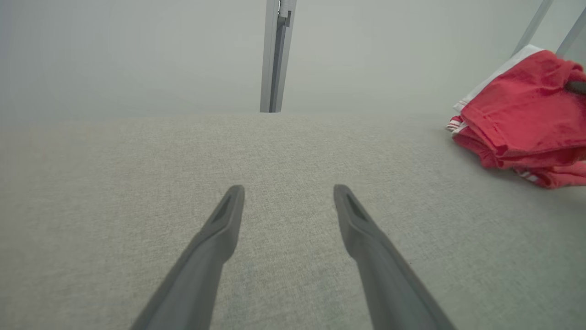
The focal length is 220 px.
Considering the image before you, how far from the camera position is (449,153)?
12.50 inches

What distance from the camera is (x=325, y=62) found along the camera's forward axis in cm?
65.1

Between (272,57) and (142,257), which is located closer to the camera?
(142,257)

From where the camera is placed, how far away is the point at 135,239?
0.14 meters

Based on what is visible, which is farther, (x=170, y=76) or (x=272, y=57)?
(x=272, y=57)

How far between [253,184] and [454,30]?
0.92 meters

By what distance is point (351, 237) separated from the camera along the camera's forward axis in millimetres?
80

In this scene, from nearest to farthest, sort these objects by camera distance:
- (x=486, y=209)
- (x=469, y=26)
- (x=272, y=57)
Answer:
(x=486, y=209), (x=272, y=57), (x=469, y=26)

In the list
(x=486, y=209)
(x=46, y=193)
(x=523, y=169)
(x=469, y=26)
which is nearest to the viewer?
(x=46, y=193)

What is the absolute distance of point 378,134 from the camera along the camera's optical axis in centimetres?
34.0

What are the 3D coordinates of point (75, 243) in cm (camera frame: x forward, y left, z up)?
(13.4, 13.5, -4.3)

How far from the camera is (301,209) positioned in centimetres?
18.4

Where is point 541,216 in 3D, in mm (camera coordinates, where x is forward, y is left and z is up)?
(233, -273, -47)

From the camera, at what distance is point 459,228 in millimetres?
194

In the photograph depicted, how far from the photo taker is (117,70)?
0.48 metres

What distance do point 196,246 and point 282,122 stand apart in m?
0.28

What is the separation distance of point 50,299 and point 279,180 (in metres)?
0.16

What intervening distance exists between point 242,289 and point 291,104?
640 millimetres

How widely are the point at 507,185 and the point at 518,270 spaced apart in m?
0.15

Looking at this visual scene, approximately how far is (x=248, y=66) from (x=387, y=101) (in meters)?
0.52

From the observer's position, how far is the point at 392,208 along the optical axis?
0.20m

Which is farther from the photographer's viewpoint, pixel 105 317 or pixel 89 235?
pixel 89 235

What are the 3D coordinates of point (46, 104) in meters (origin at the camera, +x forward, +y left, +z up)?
(0.466, 0.543, 0.153)
